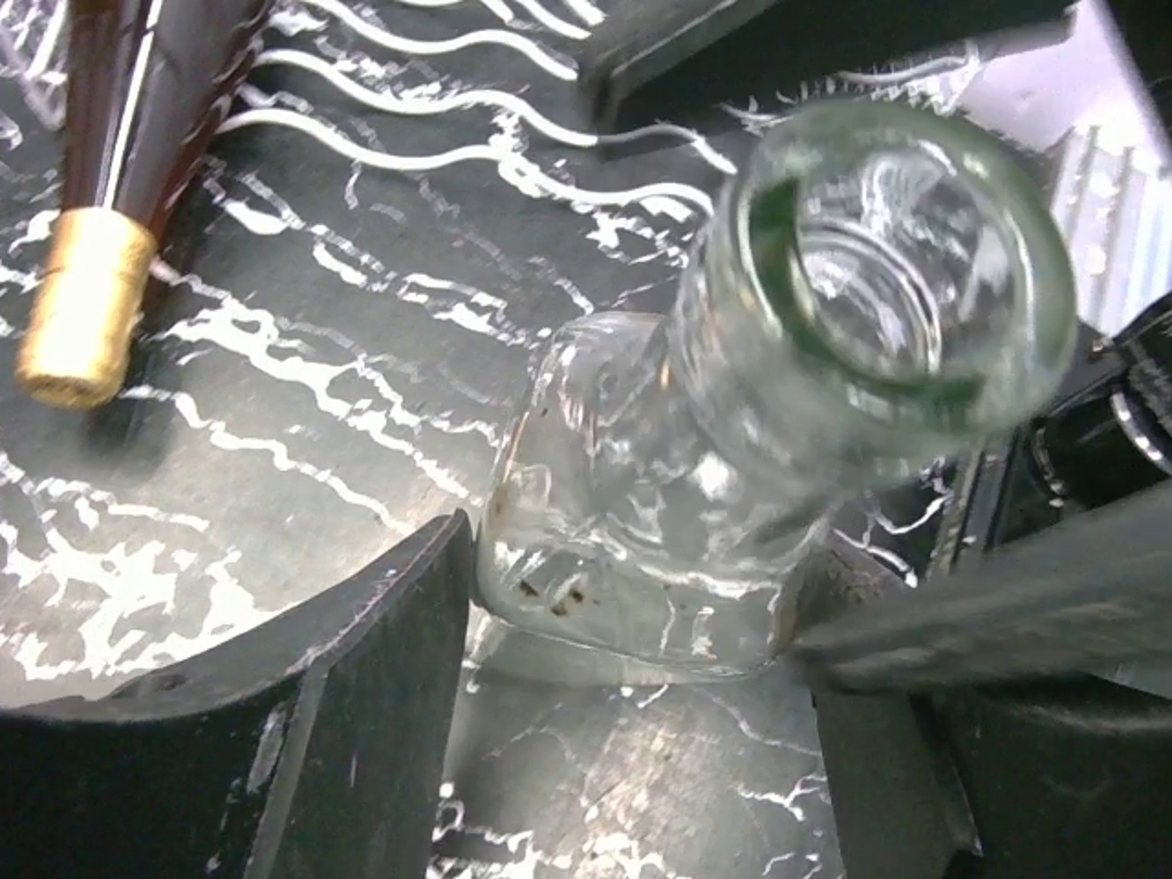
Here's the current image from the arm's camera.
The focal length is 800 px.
The gold foil cap at pixel x=70, y=367 and the dark wine bottle at pixel x=162, y=54 sit about 5.1 in from each other.
Based on the photo, the length of the gold foil cap at pixel x=70, y=367 is estimated at 2.8 in.
The distance from the camera to the dark wine bottle at pixel x=162, y=54 is 11.6 in.
The range from the camera to the gold foil cap at pixel x=70, y=367 is 9.9 in.
